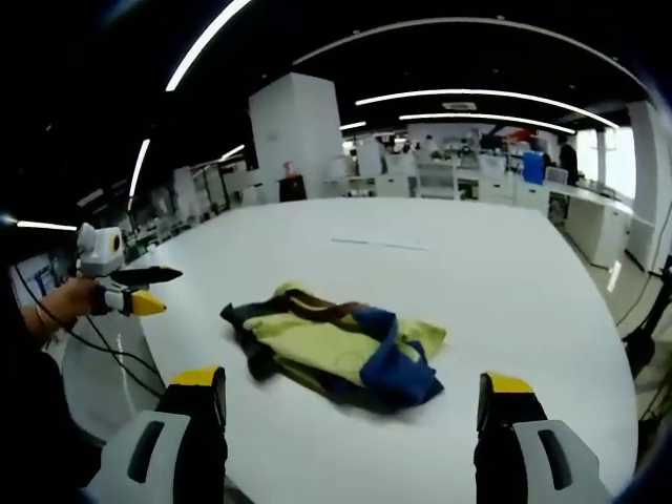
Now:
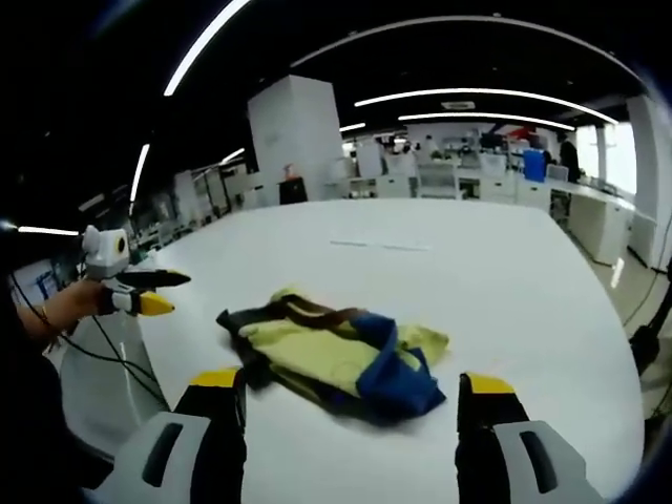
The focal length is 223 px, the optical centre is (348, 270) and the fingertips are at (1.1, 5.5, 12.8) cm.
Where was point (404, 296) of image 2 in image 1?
[404, 292]
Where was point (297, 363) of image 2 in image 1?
[301, 354]
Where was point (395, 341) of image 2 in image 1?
[396, 333]
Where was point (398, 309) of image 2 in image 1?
[398, 303]
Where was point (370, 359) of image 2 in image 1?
[372, 351]
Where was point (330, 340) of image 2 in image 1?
[333, 333]
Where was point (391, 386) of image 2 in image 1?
[391, 376]
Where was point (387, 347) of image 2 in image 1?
[388, 339]
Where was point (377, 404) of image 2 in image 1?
[379, 393]
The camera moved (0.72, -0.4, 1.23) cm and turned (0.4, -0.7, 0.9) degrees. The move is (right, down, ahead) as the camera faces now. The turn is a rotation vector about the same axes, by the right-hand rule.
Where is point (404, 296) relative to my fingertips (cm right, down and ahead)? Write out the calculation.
In image 1: (404, 292)
Lens distortion: small
Without the rotation = (404, 292) rotated by (-0.4, 0.7, -0.9) degrees = (407, 293)
Shift in x = 407 − 404 = 3 px, too small to triangulate
Depth by eye ≈ 36.8 cm
Right of the camera ≈ 9.6 cm
Down from the camera ≈ 4.5 cm
Offset = (right, down, depth) − fingertips = (9.6, 4.5, 36.8) − (1.1, 5.5, 12.8) = (8.5, -1.0, 24.0) cm
Is that point where the fingertips would close? no
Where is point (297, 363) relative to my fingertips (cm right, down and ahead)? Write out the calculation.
In image 1: (301, 354)
Lens distortion: small
Without the rotation = (301, 354) rotated by (-0.4, 0.7, -0.9) degrees = (305, 356)
Shift in x = 305 − 297 = 8 px, too small to triangulate
Depth by eye ≈ 23.1 cm
Right of the camera ≈ -5.7 cm
Down from the camera ≈ 10.5 cm
Offset = (right, down, depth) − fingertips = (-5.7, 10.5, 23.1) − (1.1, 5.5, 12.8) = (-6.8, 5.0, 10.3) cm
Is that point where the fingertips would close? no
